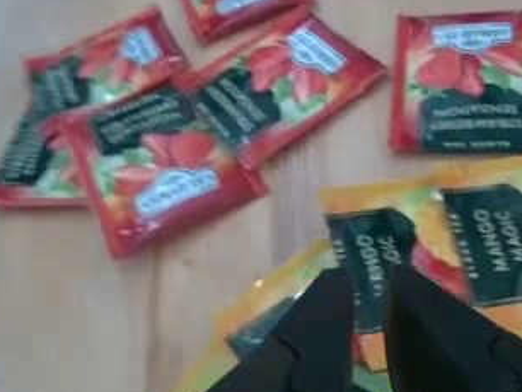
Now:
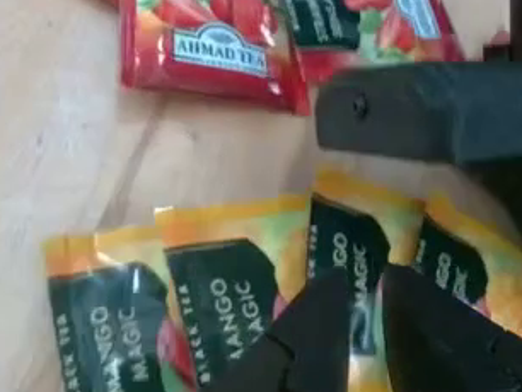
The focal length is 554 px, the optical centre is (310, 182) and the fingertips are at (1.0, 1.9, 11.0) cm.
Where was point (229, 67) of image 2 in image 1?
[188, 197]
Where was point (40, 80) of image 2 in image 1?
[66, 290]
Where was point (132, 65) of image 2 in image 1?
[116, 243]
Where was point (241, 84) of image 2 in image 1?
[203, 204]
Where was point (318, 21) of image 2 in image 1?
[240, 118]
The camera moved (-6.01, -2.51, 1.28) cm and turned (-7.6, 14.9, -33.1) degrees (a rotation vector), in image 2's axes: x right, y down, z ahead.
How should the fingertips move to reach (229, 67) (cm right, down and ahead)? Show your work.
Match in image 1: (188, 197)
Lens distortion: small
Without the rotation = (188, 197) rotated by (7.6, -14.9, 33.1) degrees = (65, 4)
Parallax in x = 65 - 229 = -164 px
Pixels from centre = 65 - 310 = -245 px
Depth = (focal length * move right - pixels from centre * move ahead) / parallax = (554 * (-6.01) - (-245) * 1.28) / (-164) = (-3329.54 - (-313.6)) / (-164) = -3015.94 / (-164) = 18.4 cm
Right of the camera = (x - centre x) * depth / focal length = (229 - 310) * 18.4 / 554 = -2.7 cm
Down from the camera = (y - centre y) * depth / focal length = (67 - 182) * 18.4 / 554 = -3.8 cm
Offset = (right, down, depth) - fingertips = (-2.7, -3.8, 18.4) - (1.0, 1.9, 11.0) = (-3.7, -5.7, 7.4) cm
Between the fingers? no
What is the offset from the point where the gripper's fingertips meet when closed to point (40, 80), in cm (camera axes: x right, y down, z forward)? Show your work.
Match in image 1: (66, 290)
Lens distortion: small
Without the rotation = (66, 290) rotated by (7.6, -14.9, 33.1) degrees = (-128, 9)
Parallax in x = -128 - 40 = -168 px
Pixels from centre = -128 - 310 = -438 px
Depth = (focal length * move right - pixels from centre * move ahead) / parallax = (554 * (-6.01) - (-438) * 1.28) / (-168) = (-3329.54 - (-560.64)) / (-168) = -2768.9 / (-168) = 16.5 cm
Right of the camera = (x - centre x) * depth / focal length = (40 - 310) * 16.5 / 554 = -8.0 cm
Down from the camera = (y - centre y) * depth / focal length = (80 - 182) * 16.5 / 554 = -3.0 cm
Offset = (right, down, depth) - fingertips = (-8.0, -3.0, 16.5) - (1.0, 1.9, 11.0) = (-9.0, -4.9, 5.5) cm
Between the fingers? no
